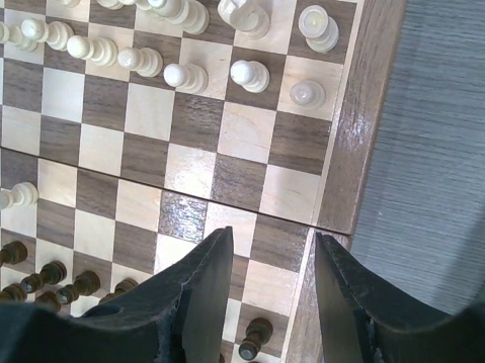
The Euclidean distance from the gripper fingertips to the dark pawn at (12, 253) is 21.7 centimeters.
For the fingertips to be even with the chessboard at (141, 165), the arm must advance 8.5 centimeters.
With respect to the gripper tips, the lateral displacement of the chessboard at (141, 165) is 8.1 centimeters left.
